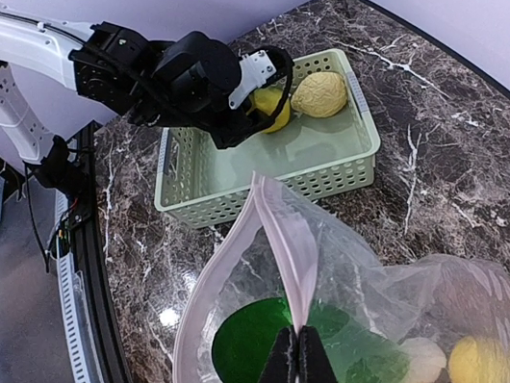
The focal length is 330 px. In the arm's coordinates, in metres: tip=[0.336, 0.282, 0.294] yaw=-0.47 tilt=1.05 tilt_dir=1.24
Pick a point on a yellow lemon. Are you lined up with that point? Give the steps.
Yellow lemon: pixel (264, 99)
Where the gripper would land if it went straight down: (360, 357)
Gap right in the picture ≈ -0.100 m
Gap up in the picture ≈ 0.335 m
Picture right, in the arm's axes = (cos(yaw), sin(yaw)) = (cos(-0.47), sin(-0.47)) = (0.892, -0.453)
Picture up, in the arm's axes = (-sin(yaw), cos(yaw)) = (0.453, 0.892)
Move = gap right * picture right + gap up * picture up = -0.100 * (0.892, -0.453) + 0.335 * (0.453, 0.892) = (0.063, 0.344) m
Target = tip + move = (0.336, 0.282) + (0.063, 0.344) = (0.399, 0.626) m
Distance to move = sqrt(0.063^2 + 0.344^2) = 0.350 m
Lined up (within 0.02 m)? 0.350 >= 0.02, so no
